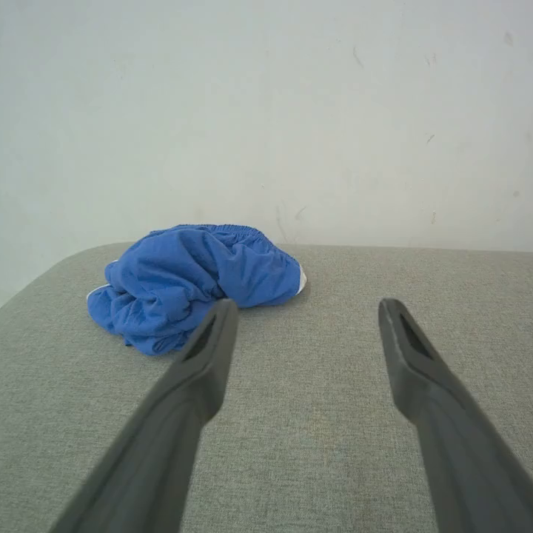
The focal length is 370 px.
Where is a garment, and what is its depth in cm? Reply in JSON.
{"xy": [194, 281], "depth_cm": 29.5}
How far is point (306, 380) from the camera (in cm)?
27.6
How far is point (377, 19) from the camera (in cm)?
47.3
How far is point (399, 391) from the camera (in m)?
0.08
